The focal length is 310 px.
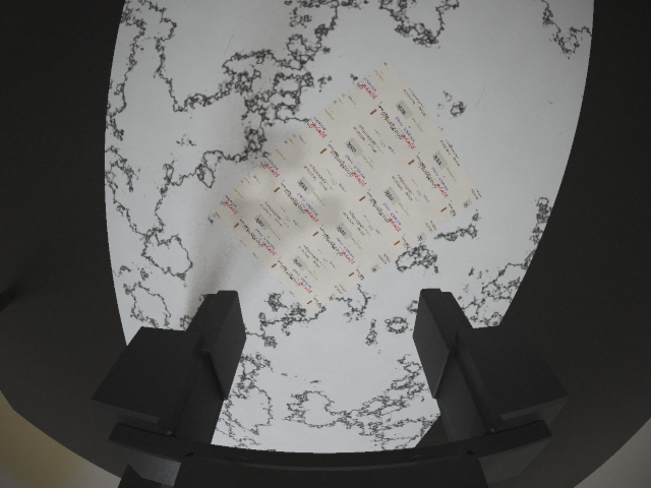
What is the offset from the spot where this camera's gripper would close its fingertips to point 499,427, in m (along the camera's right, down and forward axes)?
(0.036, 0.013, -0.059)

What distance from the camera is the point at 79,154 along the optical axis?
3.389 ft

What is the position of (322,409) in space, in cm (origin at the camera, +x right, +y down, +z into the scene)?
(-0.5, 32.7, 54.8)

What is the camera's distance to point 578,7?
0.782 feet

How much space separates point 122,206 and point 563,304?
1.728m

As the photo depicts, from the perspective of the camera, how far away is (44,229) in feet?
3.939

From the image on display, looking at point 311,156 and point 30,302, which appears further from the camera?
point 30,302

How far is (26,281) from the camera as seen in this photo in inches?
54.06

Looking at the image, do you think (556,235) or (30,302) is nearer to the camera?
(556,235)

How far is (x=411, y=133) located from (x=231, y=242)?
0.278 m

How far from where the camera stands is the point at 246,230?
1.333 ft

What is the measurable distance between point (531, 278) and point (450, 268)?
1043mm

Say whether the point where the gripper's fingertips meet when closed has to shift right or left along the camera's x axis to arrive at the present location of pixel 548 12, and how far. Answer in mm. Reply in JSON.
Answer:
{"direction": "right", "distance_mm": 302}

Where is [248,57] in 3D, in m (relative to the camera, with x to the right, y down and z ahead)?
(-0.093, -0.226, 0.317)

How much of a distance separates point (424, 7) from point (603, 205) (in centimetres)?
134.6

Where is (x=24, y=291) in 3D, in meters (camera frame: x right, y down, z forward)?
(-2.127, 0.335, 1.415)

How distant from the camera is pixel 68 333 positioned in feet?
4.950

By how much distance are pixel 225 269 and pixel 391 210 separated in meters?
0.249

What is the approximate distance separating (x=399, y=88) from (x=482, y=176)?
0.507ft

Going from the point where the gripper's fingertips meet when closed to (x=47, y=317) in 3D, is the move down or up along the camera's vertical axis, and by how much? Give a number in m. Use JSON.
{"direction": "down", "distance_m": 0.488}

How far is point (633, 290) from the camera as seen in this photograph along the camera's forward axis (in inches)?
44.85

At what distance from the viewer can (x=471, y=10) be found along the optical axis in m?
0.273

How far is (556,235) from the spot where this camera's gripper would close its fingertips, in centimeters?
137.2

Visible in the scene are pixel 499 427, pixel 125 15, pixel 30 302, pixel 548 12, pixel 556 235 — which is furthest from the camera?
pixel 30 302

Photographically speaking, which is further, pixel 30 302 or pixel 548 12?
pixel 30 302

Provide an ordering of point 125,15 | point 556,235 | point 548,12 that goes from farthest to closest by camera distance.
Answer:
point 556,235
point 125,15
point 548,12

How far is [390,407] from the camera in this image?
0.537m
